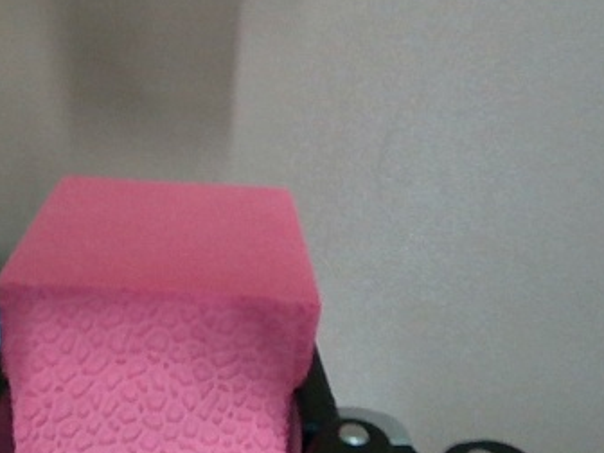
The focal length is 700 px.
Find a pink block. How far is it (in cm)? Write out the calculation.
Pixel: (159, 308)
Opposite edges: (4, 364), (308, 364)
Span in the image = 308 − 4 = 304 px
Physical span ≈ 5.6 cm
Depth = focal length × physical span / span in the image = 700 × 5.6 / 304 = 12.9 cm
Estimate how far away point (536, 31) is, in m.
0.247
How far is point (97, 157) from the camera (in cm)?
27.9
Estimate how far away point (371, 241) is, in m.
0.275
